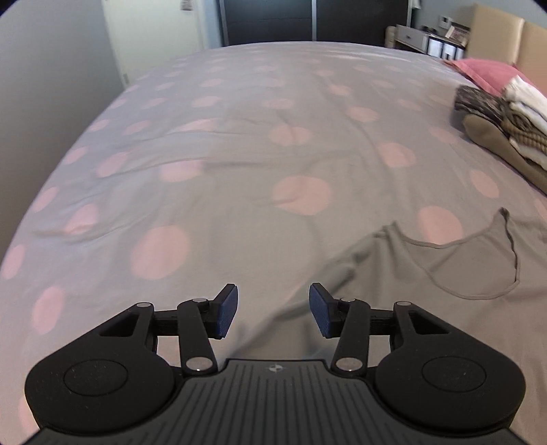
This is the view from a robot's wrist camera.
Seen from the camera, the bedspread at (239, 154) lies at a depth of 37.9 cm.
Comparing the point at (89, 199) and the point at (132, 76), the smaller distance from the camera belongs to the point at (89, 199).
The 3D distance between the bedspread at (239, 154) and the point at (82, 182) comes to 31.1 cm.
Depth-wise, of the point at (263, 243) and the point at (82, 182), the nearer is the point at (263, 243).
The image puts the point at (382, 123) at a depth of 44.6 cm.
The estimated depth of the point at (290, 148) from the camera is 38.4 cm.
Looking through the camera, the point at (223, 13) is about 151.0 cm away.
